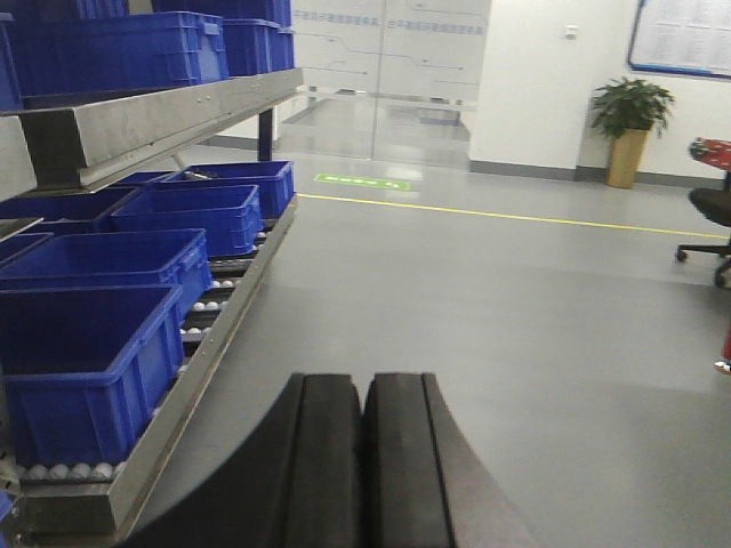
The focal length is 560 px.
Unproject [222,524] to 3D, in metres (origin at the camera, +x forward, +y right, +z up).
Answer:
(0.077, -0.018, -0.038)

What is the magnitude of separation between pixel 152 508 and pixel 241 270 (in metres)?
0.671

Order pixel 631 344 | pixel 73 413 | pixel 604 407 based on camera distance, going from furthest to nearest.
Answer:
pixel 631 344 > pixel 604 407 > pixel 73 413

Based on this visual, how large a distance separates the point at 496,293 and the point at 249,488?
99.66 inches

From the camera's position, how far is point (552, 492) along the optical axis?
1408 millimetres

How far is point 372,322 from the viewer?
217.7cm

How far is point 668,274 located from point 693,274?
0.145m

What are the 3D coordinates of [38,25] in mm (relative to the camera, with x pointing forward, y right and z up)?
(1179, -672, 472)

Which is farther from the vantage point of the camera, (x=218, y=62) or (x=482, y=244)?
(x=482, y=244)

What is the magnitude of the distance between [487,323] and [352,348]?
23.55 inches

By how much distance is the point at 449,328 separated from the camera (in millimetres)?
2180

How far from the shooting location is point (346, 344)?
2008 millimetres

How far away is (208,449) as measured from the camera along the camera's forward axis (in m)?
1.451

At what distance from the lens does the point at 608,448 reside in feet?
5.199

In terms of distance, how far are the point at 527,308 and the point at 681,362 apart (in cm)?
59.2

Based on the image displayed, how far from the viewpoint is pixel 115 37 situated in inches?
47.88

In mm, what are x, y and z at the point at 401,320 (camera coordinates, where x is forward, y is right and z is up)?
(2215, 179, -282)

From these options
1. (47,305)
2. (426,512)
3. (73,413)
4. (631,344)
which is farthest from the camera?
(631,344)

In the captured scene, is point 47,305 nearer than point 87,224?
Yes

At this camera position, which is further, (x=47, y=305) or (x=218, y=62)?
(x=218, y=62)

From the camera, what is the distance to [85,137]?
659 mm

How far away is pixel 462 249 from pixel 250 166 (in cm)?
128.0

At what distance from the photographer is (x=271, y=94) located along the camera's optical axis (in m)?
1.678
